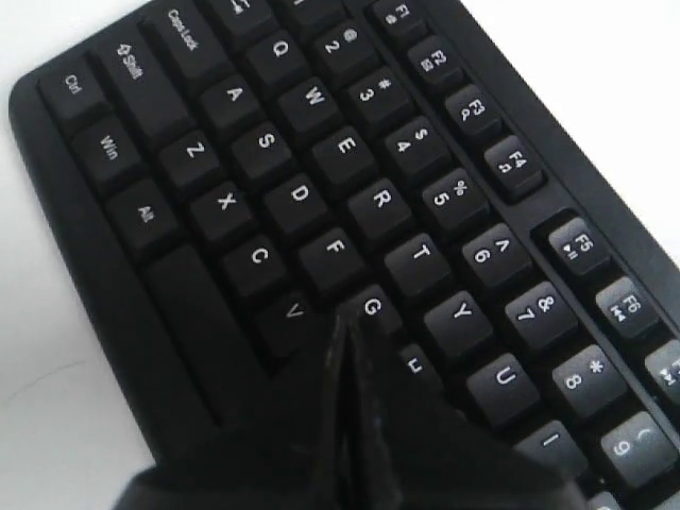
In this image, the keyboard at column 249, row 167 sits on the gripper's left.
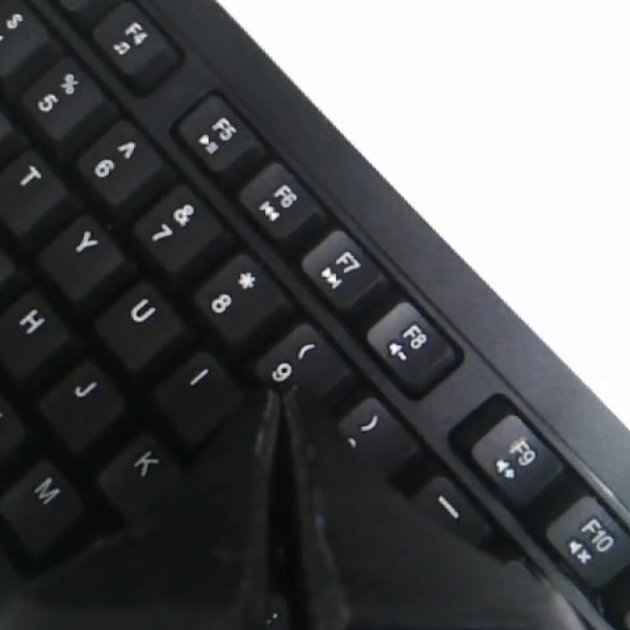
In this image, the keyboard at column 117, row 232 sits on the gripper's left.
